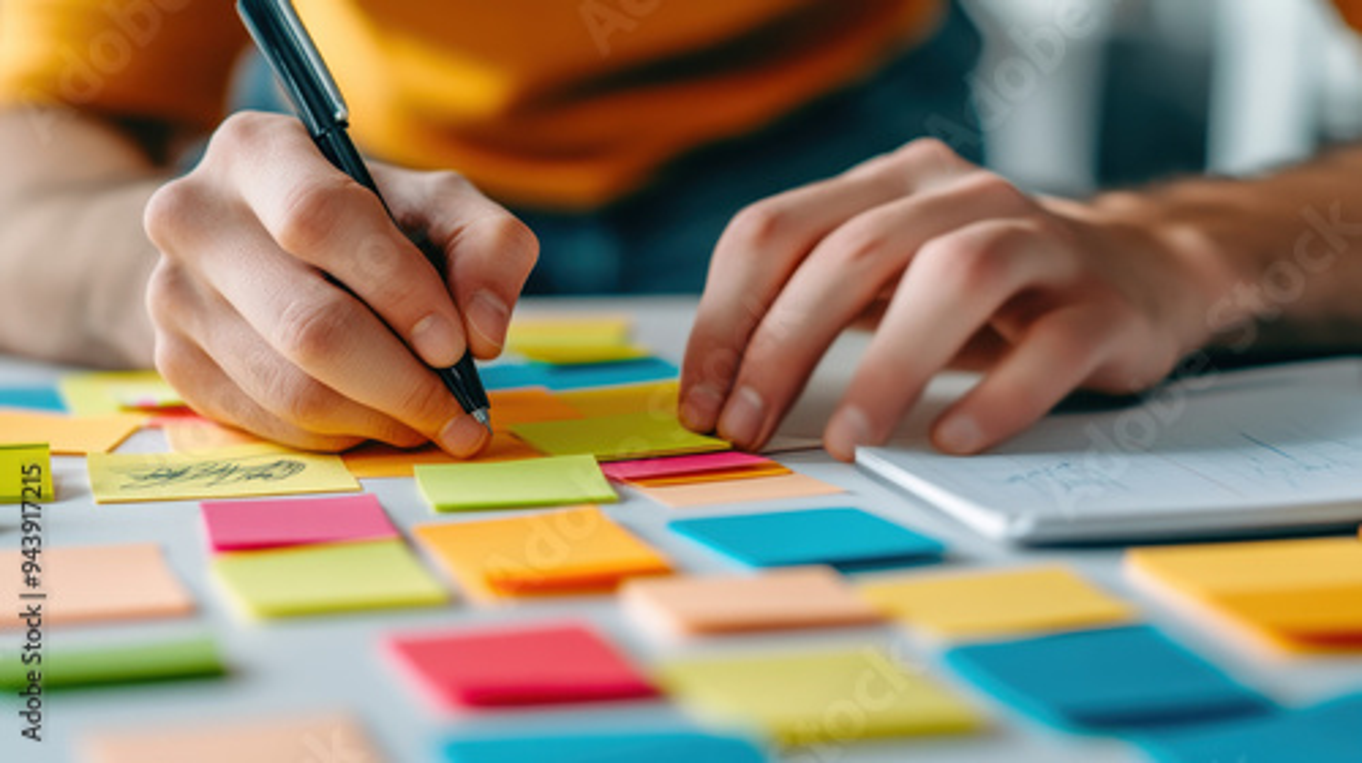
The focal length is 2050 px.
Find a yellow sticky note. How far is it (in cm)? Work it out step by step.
Pixel: (818, 696)
Edge pixels: (660, 682), (976, 712)
Apparent size = √((976 - 660)² + (712 - 682)²) = 317 px
Actual size ≈ 8.0 cm
Depth = focal length × actual size / apparent size = 2050 × 8.0 / 317 = 51.7 cm
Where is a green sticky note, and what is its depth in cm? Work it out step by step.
Pixel: (328, 579)
Edge pixels: (219, 579), (434, 579)
Apparent size = 434 - 219 = 215 px
Actual size ≈ 6.3 cm
Depth = focal length × actual size / apparent size = 2050 × 6.3 / 215 = 60.1 cm
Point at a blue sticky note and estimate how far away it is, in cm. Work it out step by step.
Pixel: (1104, 679)
Edge pixels: (946, 660), (1270, 704)
Apparent size = √((1270 - 946)² + (704 - 660)²) = 327 px
Actual size ≈ 8.5 cm
Depth = focal length × actual size / apparent size = 2050 × 8.5 / 327 = 53.3 cm
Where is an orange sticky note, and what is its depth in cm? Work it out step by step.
Pixel: (540, 554)
Edge pixels: (423, 546), (666, 559)
Apparent size = √((666 - 423)² + (559 - 546)²) = 243 px
Actual size ≈ 7.5 cm
Depth = focal length × actual size / apparent size = 2050 × 7.5 / 243 = 63.3 cm
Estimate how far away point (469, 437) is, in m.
0.77
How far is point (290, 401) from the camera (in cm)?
77.8
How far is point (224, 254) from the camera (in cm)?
80.8
